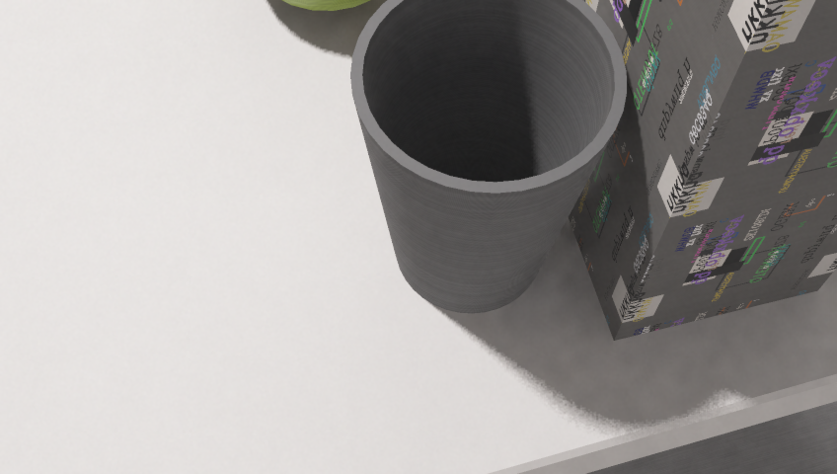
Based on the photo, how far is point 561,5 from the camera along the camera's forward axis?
0.280 m

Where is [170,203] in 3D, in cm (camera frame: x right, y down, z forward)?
(-8.3, -1.1, 35.6)

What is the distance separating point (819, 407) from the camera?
1.029 metres

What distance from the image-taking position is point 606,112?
0.268m

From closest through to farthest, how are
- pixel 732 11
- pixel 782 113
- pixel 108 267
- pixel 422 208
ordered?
pixel 732 11 < pixel 782 113 < pixel 422 208 < pixel 108 267

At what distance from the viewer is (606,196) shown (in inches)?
12.16

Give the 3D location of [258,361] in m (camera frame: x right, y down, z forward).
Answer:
(-0.049, 0.039, 0.330)

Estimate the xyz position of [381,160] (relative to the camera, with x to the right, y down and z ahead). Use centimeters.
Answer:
(-0.9, -1.9, 26.5)

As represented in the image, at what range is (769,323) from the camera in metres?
0.338

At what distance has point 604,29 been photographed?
27.3 centimetres

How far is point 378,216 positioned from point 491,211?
0.323ft

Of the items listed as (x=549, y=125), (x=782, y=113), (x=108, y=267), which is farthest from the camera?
(x=108, y=267)

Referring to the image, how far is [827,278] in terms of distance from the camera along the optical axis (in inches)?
13.61

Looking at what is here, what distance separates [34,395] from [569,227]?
0.176m

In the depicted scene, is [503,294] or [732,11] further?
[503,294]

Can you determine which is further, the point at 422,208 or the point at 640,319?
the point at 640,319

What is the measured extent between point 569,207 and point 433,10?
0.064m

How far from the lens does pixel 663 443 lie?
0.338 m

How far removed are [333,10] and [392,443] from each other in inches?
6.10

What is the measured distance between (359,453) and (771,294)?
13.7cm

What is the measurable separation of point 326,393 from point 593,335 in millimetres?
85

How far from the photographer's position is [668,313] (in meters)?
0.325
